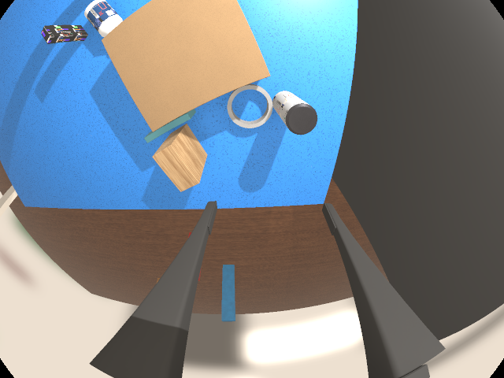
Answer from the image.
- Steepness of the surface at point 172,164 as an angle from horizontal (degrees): 0
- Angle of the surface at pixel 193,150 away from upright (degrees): 0
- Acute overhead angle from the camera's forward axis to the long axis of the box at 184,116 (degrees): 73
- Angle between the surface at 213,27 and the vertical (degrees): 90
